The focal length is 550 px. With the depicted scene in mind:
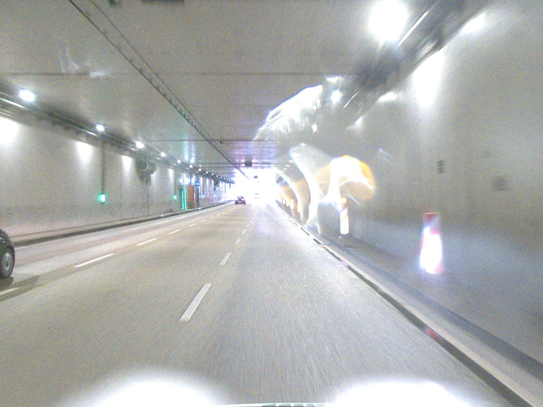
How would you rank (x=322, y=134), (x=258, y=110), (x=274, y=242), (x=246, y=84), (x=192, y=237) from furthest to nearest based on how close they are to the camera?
1. (x=322, y=134)
2. (x=258, y=110)
3. (x=192, y=237)
4. (x=274, y=242)
5. (x=246, y=84)

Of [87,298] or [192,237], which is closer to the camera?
[87,298]

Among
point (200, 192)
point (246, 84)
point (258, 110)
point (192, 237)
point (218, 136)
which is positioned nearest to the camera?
point (246, 84)

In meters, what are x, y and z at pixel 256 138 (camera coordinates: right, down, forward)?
(-0.96, -3.94, 34.74)

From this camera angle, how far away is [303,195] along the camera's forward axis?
50.1 metres

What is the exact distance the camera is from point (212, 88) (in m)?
19.1

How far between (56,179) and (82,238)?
4.81 m

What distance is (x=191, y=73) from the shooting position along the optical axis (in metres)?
16.9

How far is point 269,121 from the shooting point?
1077 inches

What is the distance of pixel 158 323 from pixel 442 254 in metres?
5.42

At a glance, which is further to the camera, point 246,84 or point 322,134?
point 322,134

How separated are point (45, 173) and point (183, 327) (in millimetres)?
18300

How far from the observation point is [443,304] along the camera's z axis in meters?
7.62

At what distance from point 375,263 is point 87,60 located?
374 inches

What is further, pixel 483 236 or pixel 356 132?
pixel 356 132

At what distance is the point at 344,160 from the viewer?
23.5 meters

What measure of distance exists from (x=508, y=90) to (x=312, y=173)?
3264 cm

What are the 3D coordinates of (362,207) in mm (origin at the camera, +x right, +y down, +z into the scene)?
(3243, 123, 19387)

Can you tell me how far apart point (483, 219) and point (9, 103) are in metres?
16.5

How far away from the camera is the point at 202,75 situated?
17.3m

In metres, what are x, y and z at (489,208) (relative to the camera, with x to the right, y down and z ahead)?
(3.36, 0.08, 8.43)

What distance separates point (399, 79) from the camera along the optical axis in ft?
45.6

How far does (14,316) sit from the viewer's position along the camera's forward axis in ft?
23.3
